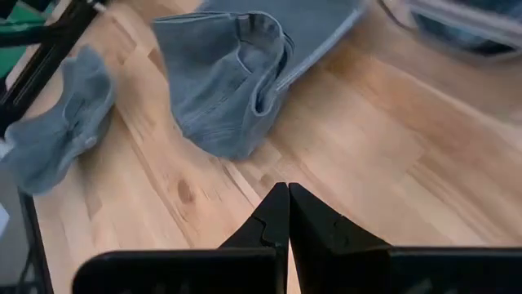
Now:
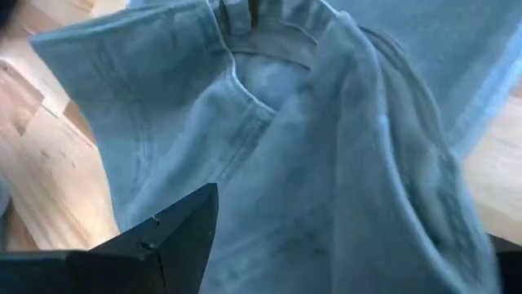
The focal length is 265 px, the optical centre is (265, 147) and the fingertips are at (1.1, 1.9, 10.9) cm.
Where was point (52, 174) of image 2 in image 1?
[137, 89]
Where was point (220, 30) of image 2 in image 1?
[235, 30]
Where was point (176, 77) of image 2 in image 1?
[209, 49]
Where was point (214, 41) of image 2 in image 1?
[231, 35]
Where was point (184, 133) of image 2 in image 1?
[208, 77]
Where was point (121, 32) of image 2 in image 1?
[190, 24]
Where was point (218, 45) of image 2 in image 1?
[232, 37]
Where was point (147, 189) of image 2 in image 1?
[187, 100]
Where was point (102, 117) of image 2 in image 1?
[172, 62]
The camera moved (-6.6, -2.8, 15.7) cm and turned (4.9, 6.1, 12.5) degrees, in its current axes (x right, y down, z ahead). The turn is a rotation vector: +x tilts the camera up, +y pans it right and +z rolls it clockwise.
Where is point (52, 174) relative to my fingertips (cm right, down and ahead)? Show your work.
Match in image 1: (137, 89)
Lens distortion: small
Corrected for the turn = (137, 89) rotated by (-4.9, -6.1, -12.5) degrees = (94, 143)
Shift in x = 94 - 52 = 42 px
Pixels from centre = 94 - 265 = -171 px
Depth = (focal length * move right - pixels from centre * move ahead) / shift = (265 * (-6.6) - (-171) * 15.7) / 42 = (-1749 - (-2684.7)) / 42 = 935.7 / 42 = 22.3 cm
Right of the camera: about -18.2 cm
Down from the camera: about 2.3 cm
Offset = (right, down, depth) - fingertips = (-18.2, 2.3, 22.3) - (1.1, 1.9, 10.9) = (-19.3, 0.4, 11.4) cm
If I closed now, would that point be between the fingertips? no
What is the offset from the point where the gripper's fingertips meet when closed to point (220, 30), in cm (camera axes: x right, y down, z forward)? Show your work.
Match in image 1: (235, 30)
Lens distortion: small
Corrected for the turn = (235, 30) rotated by (-4.9, -6.1, -12.5) degrees = (185, 66)
Shift in y = 66 - 30 = 36 px
Pixels from centre = 66 - 147 = -81 px
Depth = (focal length * move down - pixels from centre * move ahead) / shift = (265 * (-2.8) - (-81) * 15.7) / 36 = (-742 - (-1271.7)) / 36 = 529.7 / 36 = 14.7 cm
Right of the camera = (x - centre x) * depth / focal length = (220 - 265) * 14.7 / 265 = -2.5 cm
Down from the camera = (y - centre y) * depth / focal length = (30 - 147) * 14.7 / 265 = -6.5 cm
Offset = (right, down, depth) - fingertips = (-2.5, -6.5, 14.7) - (1.1, 1.9, 10.9) = (-3.6, -8.4, 3.8) cm
If I closed now, would that point be between the fingertips? no
